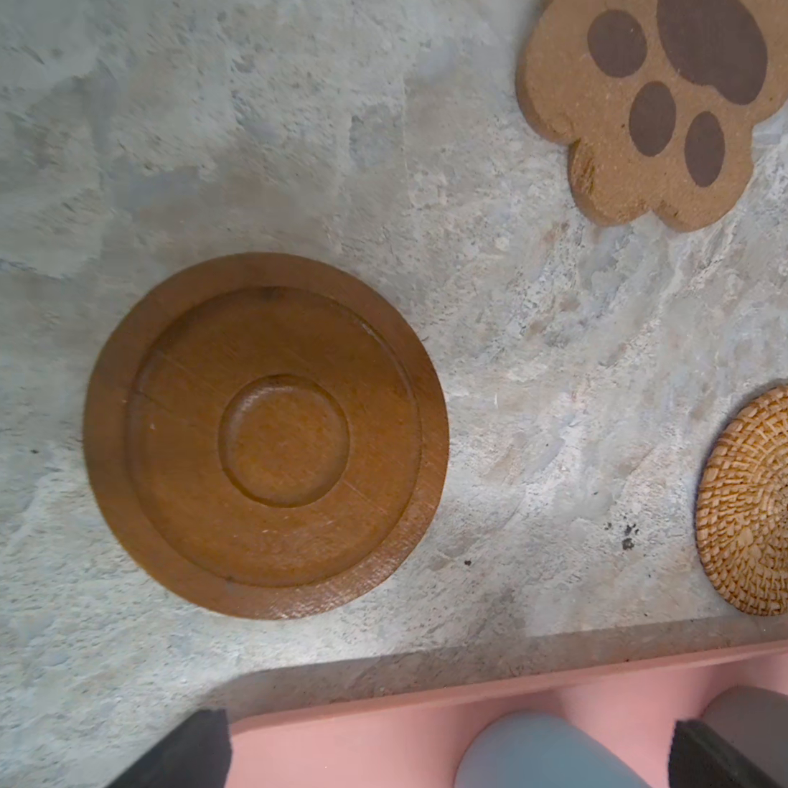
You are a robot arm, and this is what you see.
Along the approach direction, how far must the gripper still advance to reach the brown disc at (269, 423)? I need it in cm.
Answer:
8.4
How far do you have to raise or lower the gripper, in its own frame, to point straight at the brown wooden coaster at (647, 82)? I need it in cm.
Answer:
12.2 up
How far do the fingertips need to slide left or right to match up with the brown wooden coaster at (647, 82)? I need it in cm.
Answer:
7.2 right
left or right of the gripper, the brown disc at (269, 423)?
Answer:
left
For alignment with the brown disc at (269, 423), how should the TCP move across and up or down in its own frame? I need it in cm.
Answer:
6.1 left / 2.4 up
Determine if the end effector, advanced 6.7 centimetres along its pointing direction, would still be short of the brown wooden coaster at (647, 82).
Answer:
Yes
